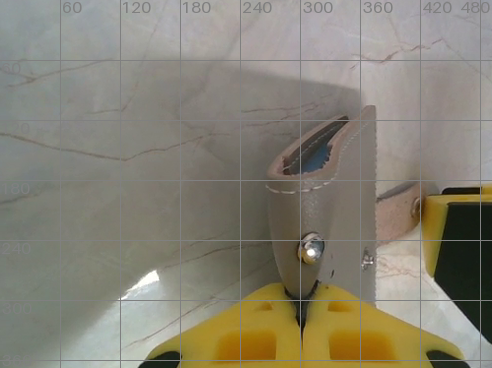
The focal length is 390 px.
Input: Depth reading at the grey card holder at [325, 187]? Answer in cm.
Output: Approx. 8.4 cm.
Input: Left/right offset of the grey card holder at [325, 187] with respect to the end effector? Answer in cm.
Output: Right: 0.5 cm.
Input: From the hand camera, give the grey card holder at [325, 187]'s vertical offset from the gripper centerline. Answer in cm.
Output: Up: 3.1 cm.
